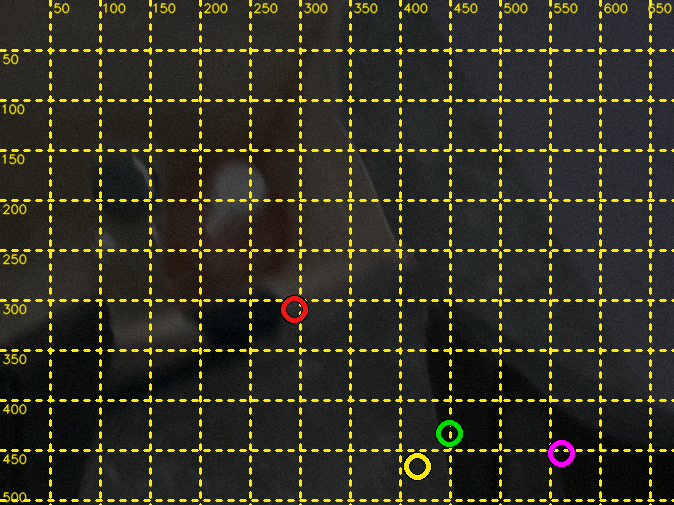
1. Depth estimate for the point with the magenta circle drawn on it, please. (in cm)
Approximately 8.3 centimeters
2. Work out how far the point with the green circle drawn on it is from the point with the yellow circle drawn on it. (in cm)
Approximately 41.2 centimeters
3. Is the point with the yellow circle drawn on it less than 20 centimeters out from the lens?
No
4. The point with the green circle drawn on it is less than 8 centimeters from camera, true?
No
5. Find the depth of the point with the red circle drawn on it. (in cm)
Approximately 27.4 centimeters
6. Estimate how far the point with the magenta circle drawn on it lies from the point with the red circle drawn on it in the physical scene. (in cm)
Approximately 19.6 centimeters
